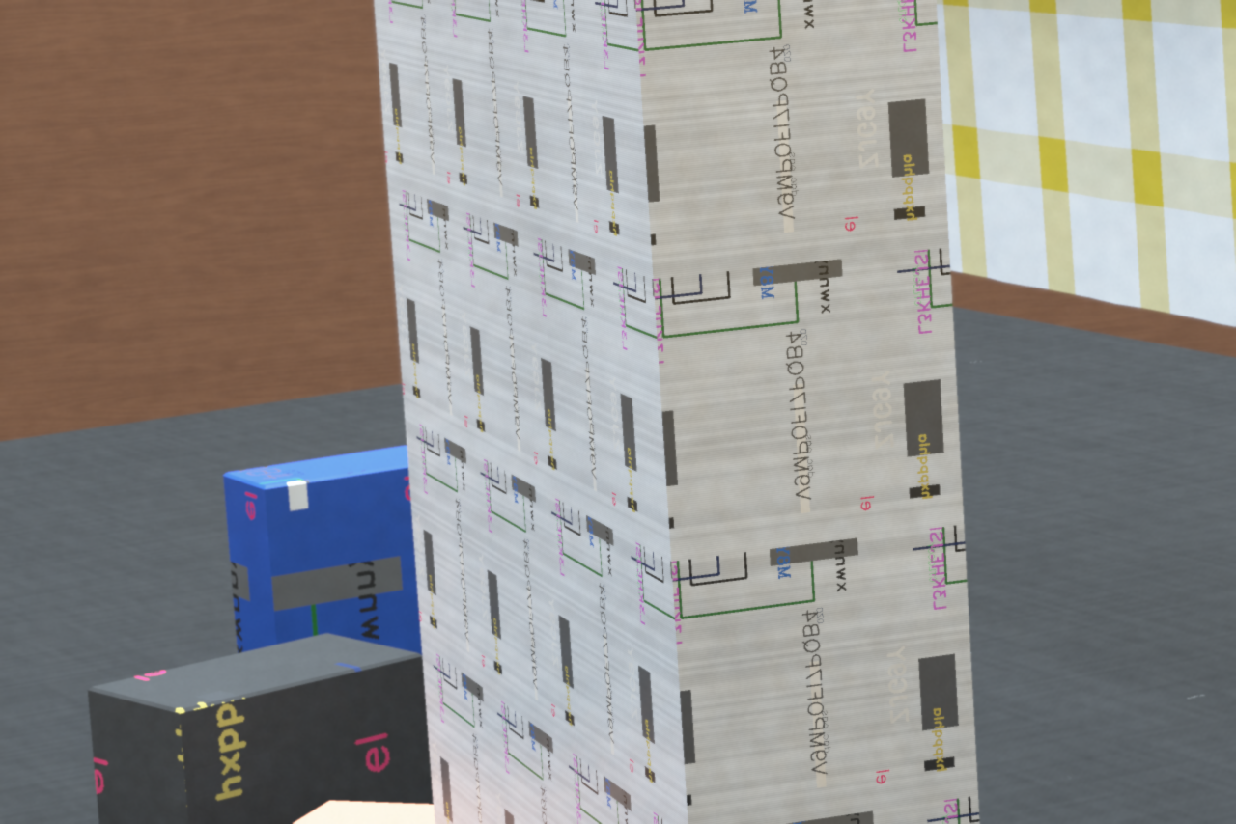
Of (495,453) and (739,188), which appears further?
(495,453)

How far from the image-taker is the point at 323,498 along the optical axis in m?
1.253

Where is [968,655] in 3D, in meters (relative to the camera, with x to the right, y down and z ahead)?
(0.065, 0.045, 0.810)

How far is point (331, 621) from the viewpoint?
125.9cm

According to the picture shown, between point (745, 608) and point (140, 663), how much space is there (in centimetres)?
58.0

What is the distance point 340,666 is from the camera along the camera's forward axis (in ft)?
3.702

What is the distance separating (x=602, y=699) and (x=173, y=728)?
0.902ft

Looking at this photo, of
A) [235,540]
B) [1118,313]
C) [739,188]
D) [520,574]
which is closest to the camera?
[739,188]

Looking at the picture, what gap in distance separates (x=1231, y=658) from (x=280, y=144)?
289.8 centimetres

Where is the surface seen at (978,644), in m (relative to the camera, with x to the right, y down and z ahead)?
(0.108, 0.069, 1.299)

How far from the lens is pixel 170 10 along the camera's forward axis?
4.061m

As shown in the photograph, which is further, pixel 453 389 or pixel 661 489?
pixel 453 389

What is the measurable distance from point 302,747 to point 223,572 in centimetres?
37.0

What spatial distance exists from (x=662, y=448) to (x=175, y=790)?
1.133ft

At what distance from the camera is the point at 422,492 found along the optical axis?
0.960m

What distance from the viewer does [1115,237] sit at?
3.745 feet

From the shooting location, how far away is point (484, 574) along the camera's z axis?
917 millimetres

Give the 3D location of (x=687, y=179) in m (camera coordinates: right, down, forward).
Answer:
(0.012, -0.042, 0.780)

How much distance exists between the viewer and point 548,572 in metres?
0.869

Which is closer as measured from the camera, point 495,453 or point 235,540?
point 495,453

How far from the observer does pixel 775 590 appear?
796mm

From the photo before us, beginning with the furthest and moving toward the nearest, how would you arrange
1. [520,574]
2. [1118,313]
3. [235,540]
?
[1118,313]
[235,540]
[520,574]

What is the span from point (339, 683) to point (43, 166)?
117.90 inches
